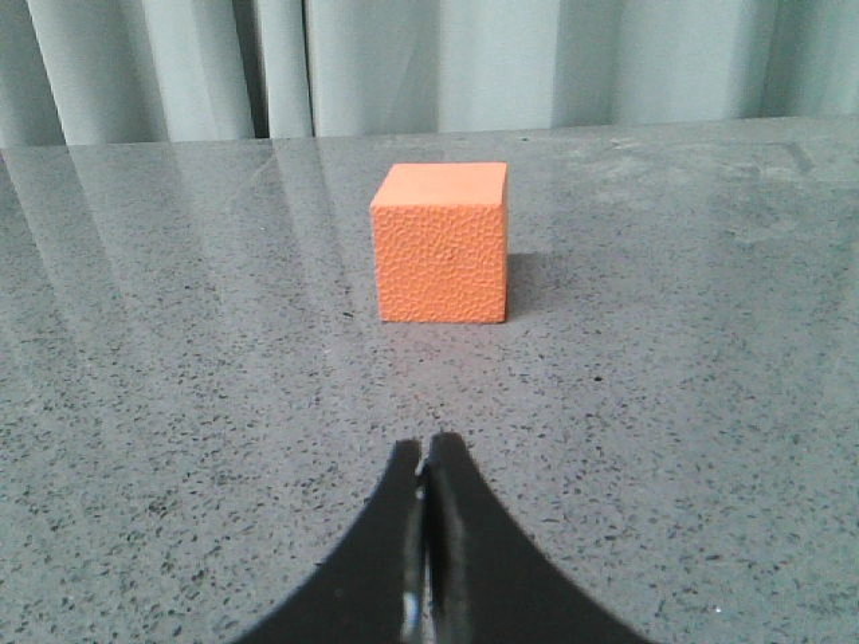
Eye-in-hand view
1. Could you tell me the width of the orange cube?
5.8 centimetres
